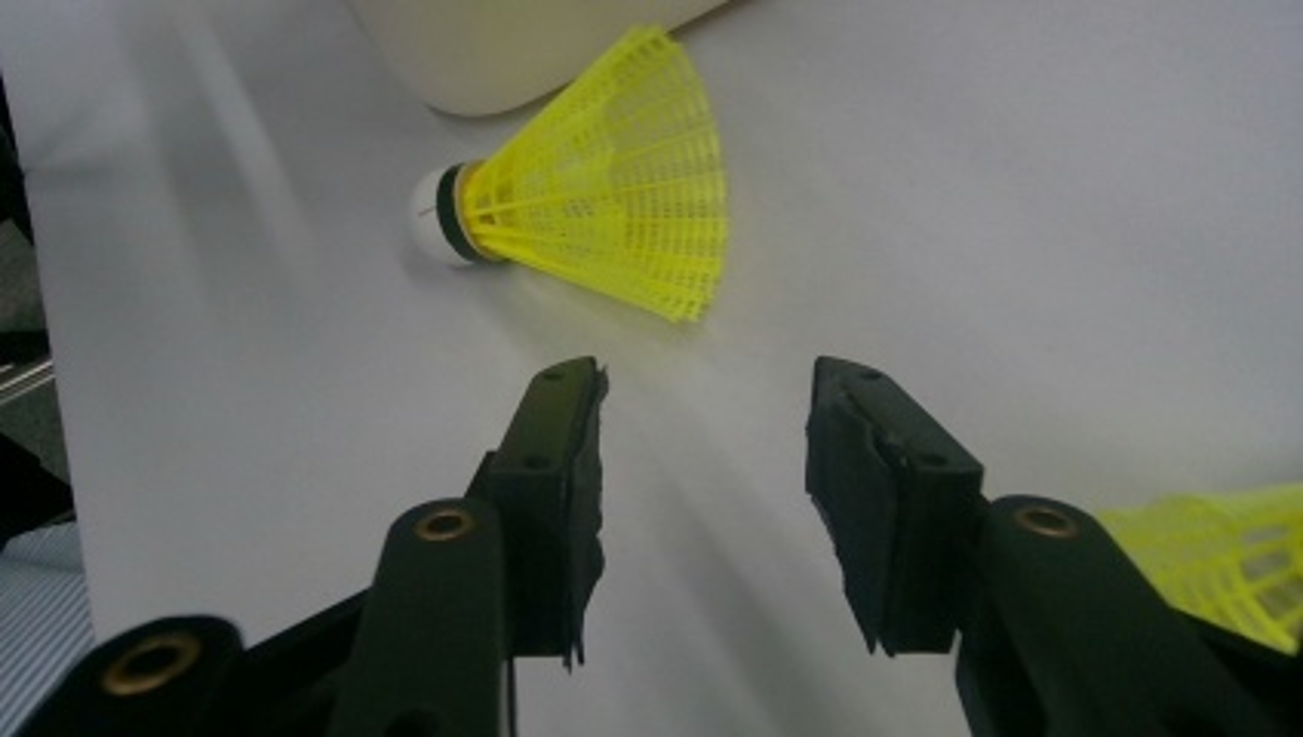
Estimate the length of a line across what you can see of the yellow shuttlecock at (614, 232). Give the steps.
Real span ≈ 5.9 cm
Endpoints: (535, 122), (678, 322)
Apparent span = √((678 - 535)² + (322 - 122)²) = 246 px
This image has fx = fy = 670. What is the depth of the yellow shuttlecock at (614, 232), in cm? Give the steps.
Depth = focal length × real span / apparent span = 670 × 5.9 / 246 = 16.1 cm
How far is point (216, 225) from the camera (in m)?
0.211
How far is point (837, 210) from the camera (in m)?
0.179
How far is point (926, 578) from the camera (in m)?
0.075
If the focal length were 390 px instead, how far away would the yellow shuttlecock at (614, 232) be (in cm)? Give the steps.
Depth = focal length × real span / apparent span = 390 × 5.9 / 246 = 9.4 cm
